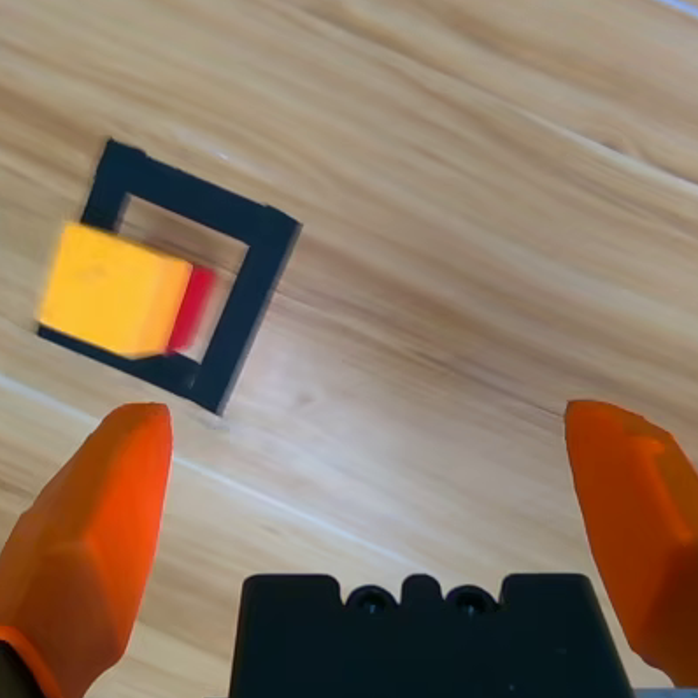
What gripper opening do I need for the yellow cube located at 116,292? 5.1 centimetres.
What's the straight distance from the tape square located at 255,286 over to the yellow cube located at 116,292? 8.9 centimetres.
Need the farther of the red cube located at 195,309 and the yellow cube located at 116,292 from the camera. The red cube.
